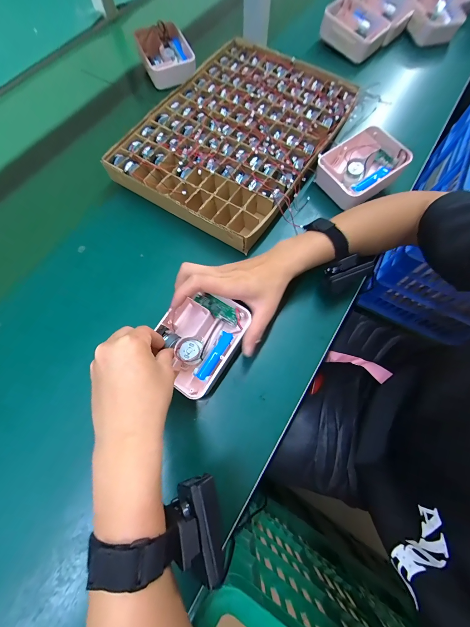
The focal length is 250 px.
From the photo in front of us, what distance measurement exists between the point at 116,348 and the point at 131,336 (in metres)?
0.017

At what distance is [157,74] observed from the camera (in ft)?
1.780

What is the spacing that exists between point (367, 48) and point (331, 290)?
66.9 cm

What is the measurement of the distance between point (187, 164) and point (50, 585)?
0.569 meters

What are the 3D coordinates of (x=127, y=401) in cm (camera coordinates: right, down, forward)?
(-8.9, 7.2, 20.9)

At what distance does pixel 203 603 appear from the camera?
0.688ft

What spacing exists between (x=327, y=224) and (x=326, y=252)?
40mm

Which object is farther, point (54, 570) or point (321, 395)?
point (321, 395)

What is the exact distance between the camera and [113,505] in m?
0.185

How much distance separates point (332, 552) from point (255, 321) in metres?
0.565

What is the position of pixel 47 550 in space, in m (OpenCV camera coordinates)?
(-0.209, 0.264, 0.283)

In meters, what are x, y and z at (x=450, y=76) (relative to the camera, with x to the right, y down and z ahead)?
(0.583, -0.641, 0.687)

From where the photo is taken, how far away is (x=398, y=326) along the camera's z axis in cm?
72.4

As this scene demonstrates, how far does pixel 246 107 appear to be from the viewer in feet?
1.531

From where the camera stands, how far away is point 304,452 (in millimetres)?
460

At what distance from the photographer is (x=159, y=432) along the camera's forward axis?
0.214 m

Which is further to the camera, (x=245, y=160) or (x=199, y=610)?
(x=245, y=160)

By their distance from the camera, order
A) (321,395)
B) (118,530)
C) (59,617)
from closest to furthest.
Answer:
(118,530)
(59,617)
(321,395)

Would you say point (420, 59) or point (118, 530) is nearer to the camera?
point (118, 530)

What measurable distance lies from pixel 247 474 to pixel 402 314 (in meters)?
0.620

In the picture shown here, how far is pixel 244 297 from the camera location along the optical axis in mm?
307

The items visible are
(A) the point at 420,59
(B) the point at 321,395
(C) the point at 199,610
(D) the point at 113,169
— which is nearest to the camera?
(C) the point at 199,610

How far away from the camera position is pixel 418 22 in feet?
2.069
